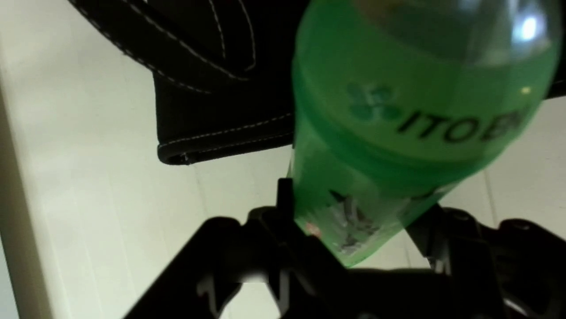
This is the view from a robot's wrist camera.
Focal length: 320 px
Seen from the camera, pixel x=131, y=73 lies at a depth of 46.0 cm.
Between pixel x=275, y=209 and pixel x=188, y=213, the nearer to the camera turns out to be pixel x=275, y=209.
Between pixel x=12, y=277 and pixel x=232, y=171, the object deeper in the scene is pixel x=12, y=277.
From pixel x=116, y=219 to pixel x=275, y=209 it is 46.7 cm.
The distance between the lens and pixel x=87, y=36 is 47.7 cm.
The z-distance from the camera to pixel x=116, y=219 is 50.7 cm.
